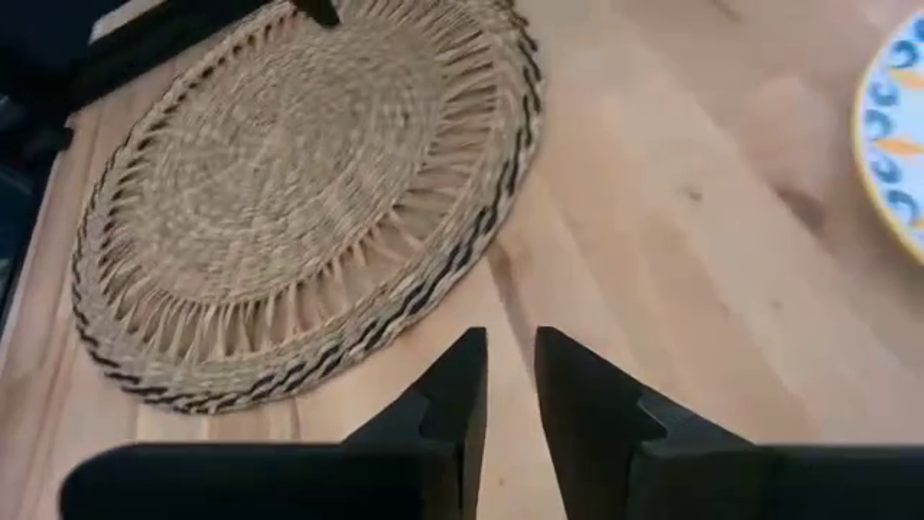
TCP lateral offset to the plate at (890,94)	167 millimeters right
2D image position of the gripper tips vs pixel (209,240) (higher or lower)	lower
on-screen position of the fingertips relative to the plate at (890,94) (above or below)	below
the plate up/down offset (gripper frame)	53 millimeters up
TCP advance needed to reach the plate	112 millimeters
